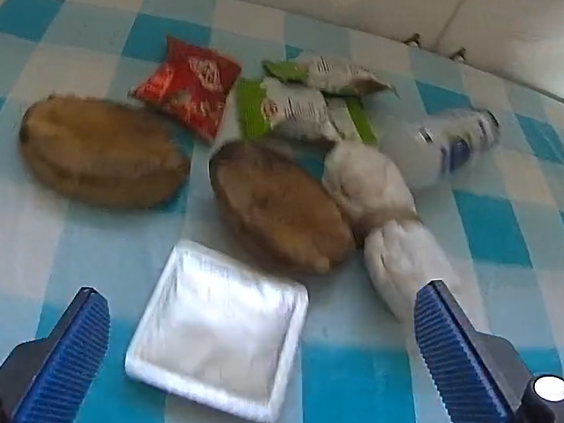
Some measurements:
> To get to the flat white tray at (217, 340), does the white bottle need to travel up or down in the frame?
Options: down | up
down
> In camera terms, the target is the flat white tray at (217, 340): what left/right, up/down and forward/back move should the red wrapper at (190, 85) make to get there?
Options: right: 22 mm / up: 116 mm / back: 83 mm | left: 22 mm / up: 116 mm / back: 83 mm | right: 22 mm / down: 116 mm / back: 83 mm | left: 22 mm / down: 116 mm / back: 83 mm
right: 22 mm / down: 116 mm / back: 83 mm
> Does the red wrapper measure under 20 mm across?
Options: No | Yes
No
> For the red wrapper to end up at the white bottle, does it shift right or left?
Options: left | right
right
